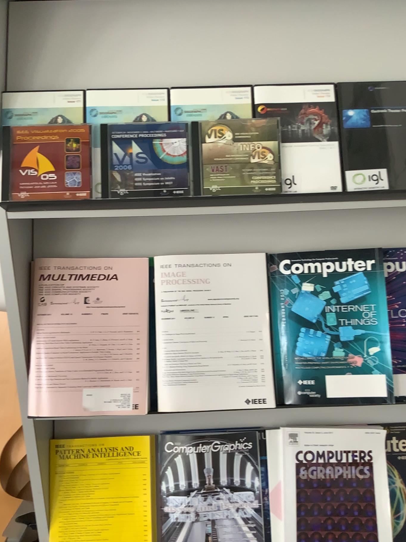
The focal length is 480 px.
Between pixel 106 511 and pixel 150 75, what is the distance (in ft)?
2.71

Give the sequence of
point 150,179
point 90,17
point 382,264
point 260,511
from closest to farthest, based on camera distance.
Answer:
point 150,179 → point 90,17 → point 382,264 → point 260,511

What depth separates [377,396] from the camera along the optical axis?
2.74 ft

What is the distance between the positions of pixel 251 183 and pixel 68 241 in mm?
374

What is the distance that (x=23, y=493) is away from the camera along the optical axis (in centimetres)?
124

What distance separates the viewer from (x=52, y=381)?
0.83 metres

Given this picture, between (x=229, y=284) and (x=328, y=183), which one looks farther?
(x=229, y=284)

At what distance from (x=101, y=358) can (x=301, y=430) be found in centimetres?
44

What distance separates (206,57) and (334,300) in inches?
18.8

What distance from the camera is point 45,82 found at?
80 centimetres

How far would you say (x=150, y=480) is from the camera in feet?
3.16

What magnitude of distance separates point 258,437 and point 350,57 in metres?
0.73

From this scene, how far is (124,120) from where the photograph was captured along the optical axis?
769mm

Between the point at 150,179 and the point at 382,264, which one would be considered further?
the point at 382,264

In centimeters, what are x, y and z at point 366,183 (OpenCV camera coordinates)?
(26, -14, 77)

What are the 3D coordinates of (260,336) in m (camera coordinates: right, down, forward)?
(0.10, 0.12, 0.86)

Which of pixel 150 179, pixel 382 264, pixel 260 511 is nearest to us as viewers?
pixel 150 179

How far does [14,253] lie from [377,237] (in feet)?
2.19

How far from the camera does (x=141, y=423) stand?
1006mm

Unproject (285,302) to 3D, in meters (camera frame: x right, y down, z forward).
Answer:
(0.15, 0.06, 0.88)

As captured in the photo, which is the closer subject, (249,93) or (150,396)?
(249,93)

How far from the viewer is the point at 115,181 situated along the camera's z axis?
0.75 metres

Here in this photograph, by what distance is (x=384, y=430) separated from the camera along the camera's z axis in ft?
3.25
